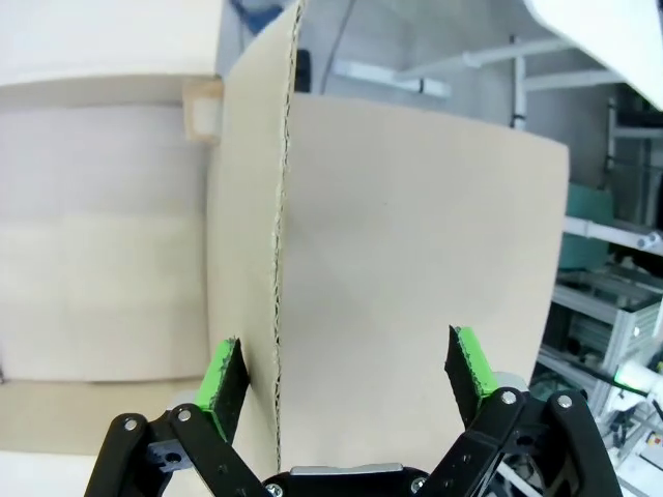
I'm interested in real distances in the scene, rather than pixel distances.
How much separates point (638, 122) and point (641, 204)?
2.265ft

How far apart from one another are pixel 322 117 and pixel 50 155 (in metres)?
0.24

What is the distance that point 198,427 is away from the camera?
94mm

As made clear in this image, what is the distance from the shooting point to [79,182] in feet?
0.83

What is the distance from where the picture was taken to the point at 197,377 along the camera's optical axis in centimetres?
33.0

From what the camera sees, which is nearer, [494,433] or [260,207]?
[494,433]

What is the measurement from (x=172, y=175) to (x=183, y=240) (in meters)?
0.06

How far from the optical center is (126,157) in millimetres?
265

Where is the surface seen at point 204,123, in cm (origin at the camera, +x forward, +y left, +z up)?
(19.6, 7.2, 7.5)

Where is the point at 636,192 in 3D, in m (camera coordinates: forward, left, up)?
(2.037, -2.164, 0.458)

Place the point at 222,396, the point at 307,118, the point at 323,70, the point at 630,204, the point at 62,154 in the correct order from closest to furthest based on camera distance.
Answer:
the point at 222,396 < the point at 62,154 < the point at 307,118 < the point at 323,70 < the point at 630,204

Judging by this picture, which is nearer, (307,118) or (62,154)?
(62,154)

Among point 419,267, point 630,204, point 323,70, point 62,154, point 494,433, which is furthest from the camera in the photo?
point 630,204

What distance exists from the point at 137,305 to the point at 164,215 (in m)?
0.08

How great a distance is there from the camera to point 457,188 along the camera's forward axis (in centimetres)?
39.1

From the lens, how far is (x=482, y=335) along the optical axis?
0.46 metres

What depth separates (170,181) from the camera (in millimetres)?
283

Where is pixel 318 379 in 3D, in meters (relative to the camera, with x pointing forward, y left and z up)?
(0.383, 0.014, -0.129)

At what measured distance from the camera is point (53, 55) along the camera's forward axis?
15.0 cm

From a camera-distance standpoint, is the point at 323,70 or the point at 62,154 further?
the point at 323,70

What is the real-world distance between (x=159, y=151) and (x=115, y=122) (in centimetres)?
4.5

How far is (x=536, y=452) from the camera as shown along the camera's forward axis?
8.9 cm

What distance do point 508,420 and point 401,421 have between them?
392mm
